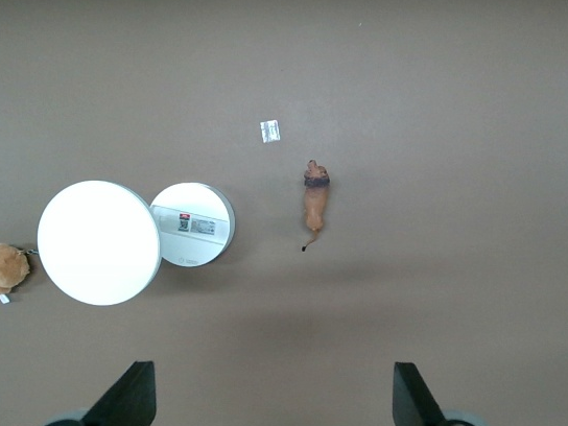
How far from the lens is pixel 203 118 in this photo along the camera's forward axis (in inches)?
23.05

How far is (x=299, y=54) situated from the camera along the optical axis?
0.570 m

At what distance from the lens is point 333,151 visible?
576mm

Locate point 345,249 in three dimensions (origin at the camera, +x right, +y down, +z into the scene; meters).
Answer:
(0.089, 0.052, 0.585)

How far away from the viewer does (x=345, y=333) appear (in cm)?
59.3

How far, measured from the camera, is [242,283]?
599mm

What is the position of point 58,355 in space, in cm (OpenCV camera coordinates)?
(-34.4, 21.9, 62.7)

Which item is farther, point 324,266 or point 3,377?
point 3,377

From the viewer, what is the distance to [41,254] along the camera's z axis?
0.384m

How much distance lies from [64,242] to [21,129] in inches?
12.80

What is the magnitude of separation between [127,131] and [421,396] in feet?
1.874

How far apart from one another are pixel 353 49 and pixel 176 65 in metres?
0.250

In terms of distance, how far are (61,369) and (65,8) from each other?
0.533 meters

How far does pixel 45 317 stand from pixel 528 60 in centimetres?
80.0

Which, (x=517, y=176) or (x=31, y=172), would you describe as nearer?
(x=517, y=176)

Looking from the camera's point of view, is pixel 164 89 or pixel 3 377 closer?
pixel 164 89

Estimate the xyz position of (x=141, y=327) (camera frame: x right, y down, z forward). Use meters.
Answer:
(-0.214, 0.172, 0.615)

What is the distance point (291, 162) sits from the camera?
0.582m

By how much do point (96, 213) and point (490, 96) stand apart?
1.708ft

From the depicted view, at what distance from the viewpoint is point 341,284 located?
589 mm

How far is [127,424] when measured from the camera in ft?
0.422
